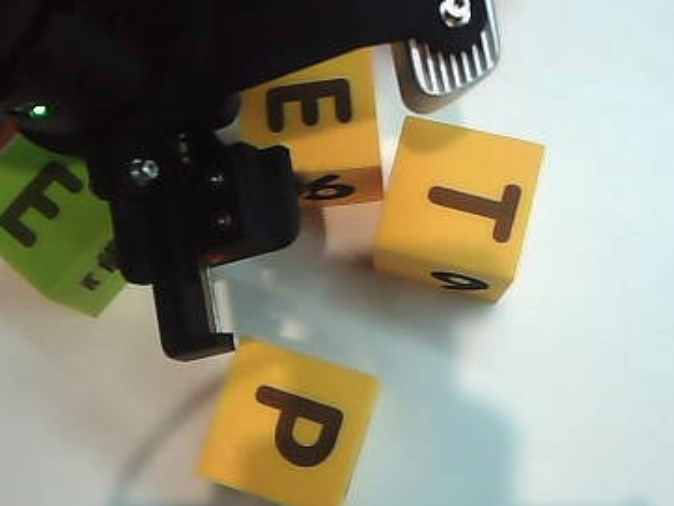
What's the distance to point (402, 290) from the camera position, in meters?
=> 0.343 m
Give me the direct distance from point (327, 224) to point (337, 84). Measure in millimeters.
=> 64 mm
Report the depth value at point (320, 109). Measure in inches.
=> 12.2 in
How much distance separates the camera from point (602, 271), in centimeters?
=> 34.0 cm
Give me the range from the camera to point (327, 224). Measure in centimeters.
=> 35.1 cm
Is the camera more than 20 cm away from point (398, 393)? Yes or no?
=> yes
